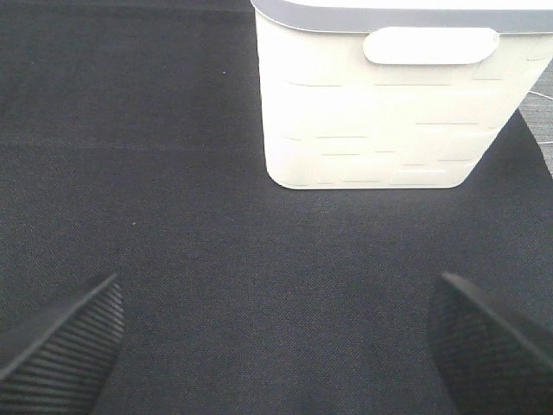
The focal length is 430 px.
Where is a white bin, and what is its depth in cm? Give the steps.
Pixel: (371, 130)
Opposite edges: (261, 94), (525, 94)
Apparent size = 525 - 261 = 264 px
Real size ~ 21.4 cm
Distance = focal length * real size / apparent size = 430 * 21.4 / 264 = 34.9 cm
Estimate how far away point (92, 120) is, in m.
0.50
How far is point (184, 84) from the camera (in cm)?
54.9
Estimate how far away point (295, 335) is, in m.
0.36
